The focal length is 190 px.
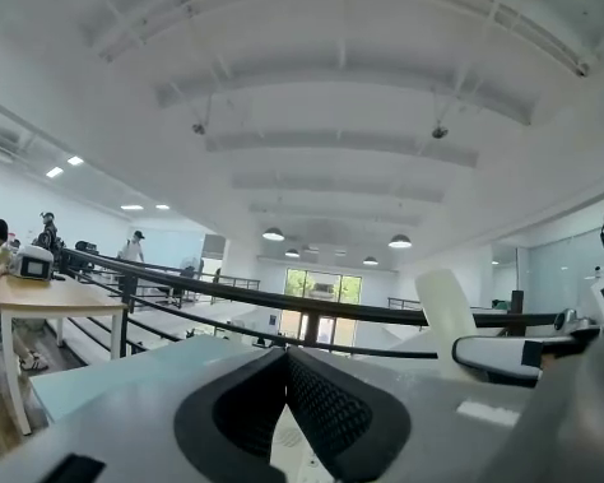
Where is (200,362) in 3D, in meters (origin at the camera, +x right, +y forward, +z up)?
(-0.386, 0.605, -0.468)

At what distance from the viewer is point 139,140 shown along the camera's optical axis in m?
2.408

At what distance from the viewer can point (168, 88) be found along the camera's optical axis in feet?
7.222

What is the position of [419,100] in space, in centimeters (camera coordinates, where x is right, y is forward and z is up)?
(173.1, 223.6, 205.5)

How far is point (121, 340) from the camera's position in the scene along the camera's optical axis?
101.3cm

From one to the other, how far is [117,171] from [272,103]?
2.771 m

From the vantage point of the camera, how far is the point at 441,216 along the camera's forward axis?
15.111 ft

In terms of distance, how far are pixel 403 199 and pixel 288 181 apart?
2.911 metres

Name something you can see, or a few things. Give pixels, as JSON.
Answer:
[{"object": "handset", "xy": [446, 314]}]

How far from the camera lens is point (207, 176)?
409.2cm

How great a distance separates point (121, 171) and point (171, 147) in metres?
1.048

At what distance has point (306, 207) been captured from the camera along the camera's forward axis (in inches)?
218.38

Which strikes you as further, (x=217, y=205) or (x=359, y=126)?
(x=217, y=205)

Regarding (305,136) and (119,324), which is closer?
(119,324)

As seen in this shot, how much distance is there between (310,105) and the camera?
271.8 centimetres

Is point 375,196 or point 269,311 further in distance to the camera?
point 269,311

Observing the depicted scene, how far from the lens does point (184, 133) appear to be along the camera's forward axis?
3113 millimetres

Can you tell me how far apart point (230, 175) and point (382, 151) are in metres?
3.603
